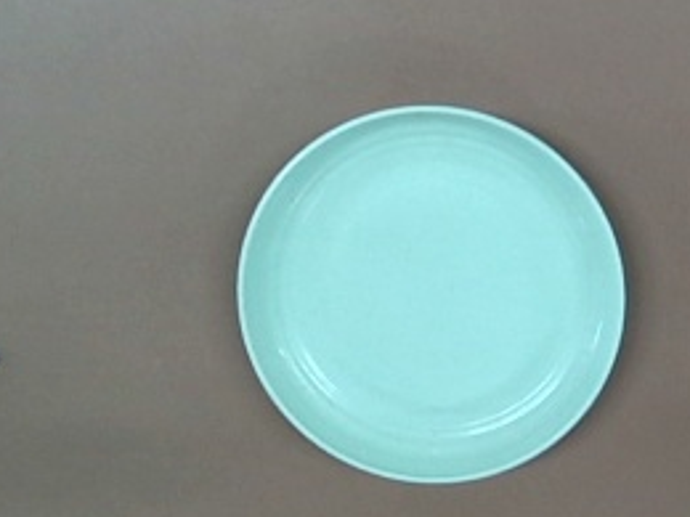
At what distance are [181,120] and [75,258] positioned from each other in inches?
3.82

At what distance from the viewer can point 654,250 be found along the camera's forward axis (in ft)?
1.706

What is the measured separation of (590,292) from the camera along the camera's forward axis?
0.518 meters

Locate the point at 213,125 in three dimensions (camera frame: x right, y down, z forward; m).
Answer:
(-0.066, -0.069, 0.559)

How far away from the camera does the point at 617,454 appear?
54.5 centimetres

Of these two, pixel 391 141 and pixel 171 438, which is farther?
pixel 171 438

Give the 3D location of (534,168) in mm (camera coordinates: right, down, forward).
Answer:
(96, -45, 511)

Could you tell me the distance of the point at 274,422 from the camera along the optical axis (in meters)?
0.584

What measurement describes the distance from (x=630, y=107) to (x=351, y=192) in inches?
5.92

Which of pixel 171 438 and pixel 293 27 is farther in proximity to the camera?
pixel 171 438

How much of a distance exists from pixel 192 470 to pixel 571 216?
0.257 m

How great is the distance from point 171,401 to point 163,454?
0.032 meters

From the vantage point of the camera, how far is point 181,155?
56.5 centimetres

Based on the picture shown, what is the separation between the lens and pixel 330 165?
0.535 metres

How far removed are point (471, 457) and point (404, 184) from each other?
149mm

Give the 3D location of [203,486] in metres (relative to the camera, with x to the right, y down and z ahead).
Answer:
(-0.076, 0.128, 0.600)

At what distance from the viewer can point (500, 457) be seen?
53.9cm

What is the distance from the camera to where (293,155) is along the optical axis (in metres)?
0.552

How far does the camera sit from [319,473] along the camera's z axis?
58.4cm

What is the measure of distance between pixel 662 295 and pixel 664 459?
9.2cm
